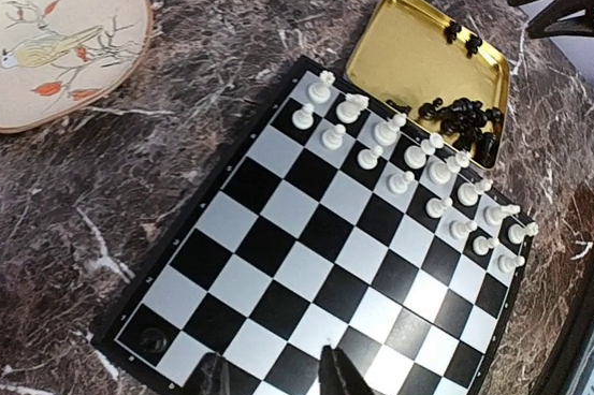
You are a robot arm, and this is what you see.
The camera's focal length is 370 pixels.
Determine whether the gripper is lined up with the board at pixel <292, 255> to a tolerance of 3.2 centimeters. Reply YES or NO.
NO.
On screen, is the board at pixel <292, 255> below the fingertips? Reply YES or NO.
NO.
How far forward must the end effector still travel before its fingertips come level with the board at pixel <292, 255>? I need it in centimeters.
Approximately 14.2 centimeters.
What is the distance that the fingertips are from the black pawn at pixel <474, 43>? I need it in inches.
Around 16.4 inches to the black pawn at pixel <474, 43>.
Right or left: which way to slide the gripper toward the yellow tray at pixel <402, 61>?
Hmm, right.
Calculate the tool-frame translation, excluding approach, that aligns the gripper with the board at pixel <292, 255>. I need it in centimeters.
The in-plane displacement from the gripper axis to the board at pixel <292, 255> amounts to 1.5 centimeters right and 6.8 centimeters down.
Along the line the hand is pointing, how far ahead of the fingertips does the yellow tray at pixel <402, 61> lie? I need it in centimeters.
Around 30.0 centimeters to go.
